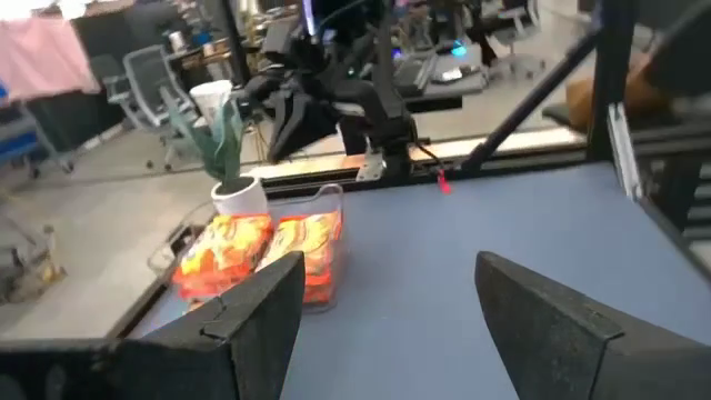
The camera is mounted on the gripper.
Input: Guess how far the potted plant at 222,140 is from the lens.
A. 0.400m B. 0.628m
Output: B. 0.628m
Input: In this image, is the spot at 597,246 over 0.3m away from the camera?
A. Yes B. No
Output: A. Yes
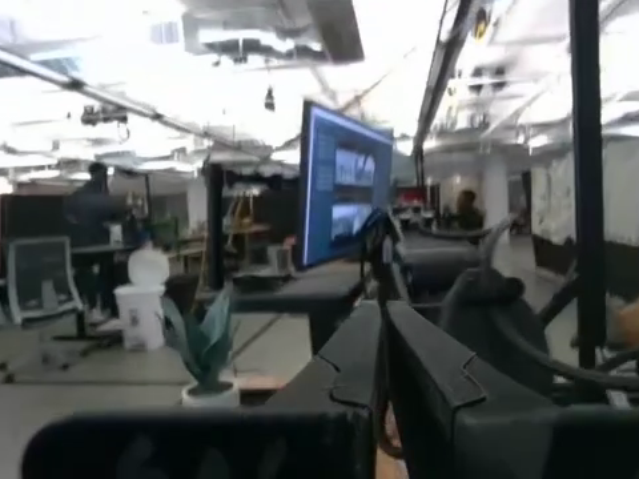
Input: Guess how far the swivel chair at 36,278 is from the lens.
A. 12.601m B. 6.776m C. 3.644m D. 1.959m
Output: C. 3.644m
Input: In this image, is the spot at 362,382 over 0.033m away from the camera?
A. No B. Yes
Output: B. Yes
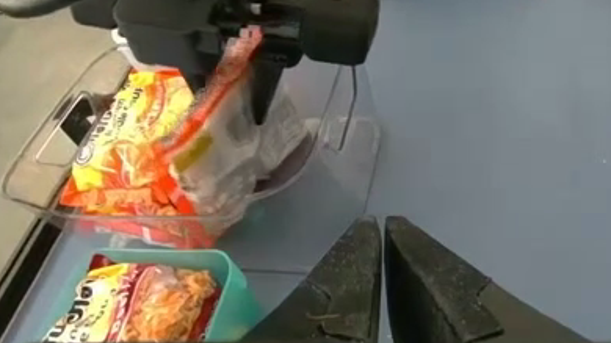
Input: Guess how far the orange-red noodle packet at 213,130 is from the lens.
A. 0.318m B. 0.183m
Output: A. 0.318m
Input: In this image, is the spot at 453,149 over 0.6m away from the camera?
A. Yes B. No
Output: B. No
